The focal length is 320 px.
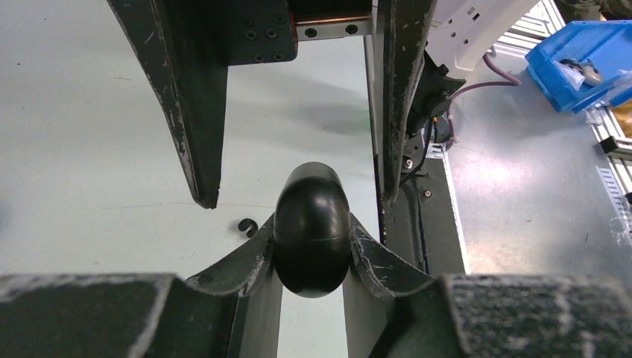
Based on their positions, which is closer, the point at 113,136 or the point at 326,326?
the point at 326,326

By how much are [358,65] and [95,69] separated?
42.7 cm

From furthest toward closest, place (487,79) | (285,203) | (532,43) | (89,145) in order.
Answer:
(532,43) → (487,79) → (89,145) → (285,203)

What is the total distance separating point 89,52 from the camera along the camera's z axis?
1.567 ft

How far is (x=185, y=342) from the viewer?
1.18 inches

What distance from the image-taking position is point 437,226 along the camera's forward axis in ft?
1.554

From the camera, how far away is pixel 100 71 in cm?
46.8

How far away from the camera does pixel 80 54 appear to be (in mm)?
472

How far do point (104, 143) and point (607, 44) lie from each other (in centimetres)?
103.5

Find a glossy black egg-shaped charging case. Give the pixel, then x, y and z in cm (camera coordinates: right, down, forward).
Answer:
(311, 228), at (-0.2, 1.5, 10.0)

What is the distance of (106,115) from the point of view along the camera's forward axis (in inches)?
17.24

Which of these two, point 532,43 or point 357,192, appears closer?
point 357,192

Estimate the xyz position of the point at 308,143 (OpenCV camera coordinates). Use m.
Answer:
(-0.016, -0.055, 0.495)

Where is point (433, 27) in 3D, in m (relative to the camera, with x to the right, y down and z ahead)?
(0.144, -0.189, 0.399)

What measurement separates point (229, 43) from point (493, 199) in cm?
50.4

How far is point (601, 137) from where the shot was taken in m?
0.666

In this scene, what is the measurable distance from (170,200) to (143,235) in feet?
0.171

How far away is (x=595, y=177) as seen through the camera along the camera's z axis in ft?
1.987
